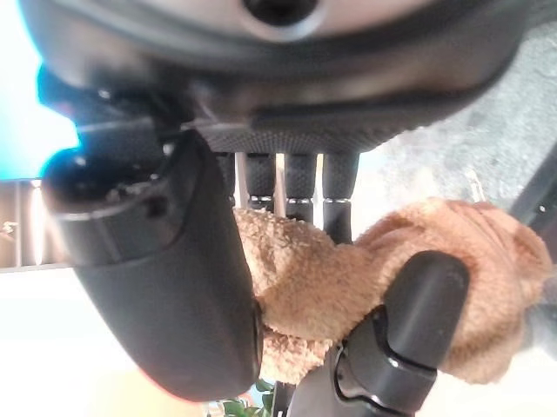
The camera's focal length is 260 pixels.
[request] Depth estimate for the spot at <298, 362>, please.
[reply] 9.7 cm, roughly.
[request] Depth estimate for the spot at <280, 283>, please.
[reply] 8.8 cm, roughly.
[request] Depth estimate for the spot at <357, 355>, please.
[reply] 8.1 cm, roughly.
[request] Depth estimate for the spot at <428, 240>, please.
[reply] 8.5 cm, roughly.
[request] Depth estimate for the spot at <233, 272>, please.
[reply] 7.0 cm, roughly.
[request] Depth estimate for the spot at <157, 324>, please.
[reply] 6.7 cm, roughly.
